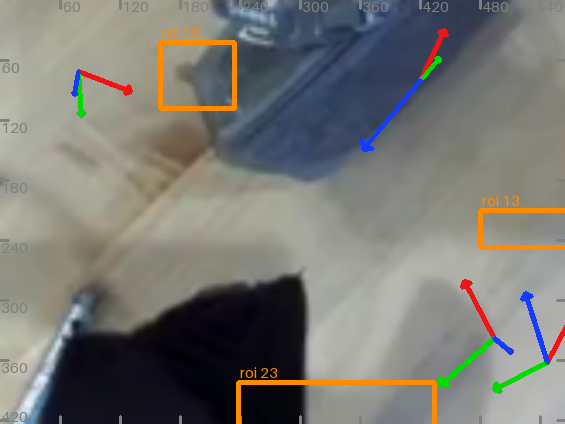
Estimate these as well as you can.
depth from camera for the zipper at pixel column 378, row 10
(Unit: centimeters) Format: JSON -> {"estimate_cm": 31.5}
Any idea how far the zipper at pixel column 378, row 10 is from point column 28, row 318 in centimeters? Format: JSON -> {"estimate_cm": 19.0}
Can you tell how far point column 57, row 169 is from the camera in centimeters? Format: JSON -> {"estimate_cm": 38.2}
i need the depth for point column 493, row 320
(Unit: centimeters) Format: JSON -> {"estimate_cm": 41.2}
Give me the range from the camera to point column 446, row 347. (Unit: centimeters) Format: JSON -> {"estimate_cm": 40.6}
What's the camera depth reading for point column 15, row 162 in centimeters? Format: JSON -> {"estimate_cm": 37.9}
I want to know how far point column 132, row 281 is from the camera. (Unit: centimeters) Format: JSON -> {"estimate_cm": 38.2}
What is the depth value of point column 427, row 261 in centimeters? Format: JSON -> {"estimate_cm": 40.9}
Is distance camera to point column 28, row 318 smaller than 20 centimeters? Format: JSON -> {"estimate": false}
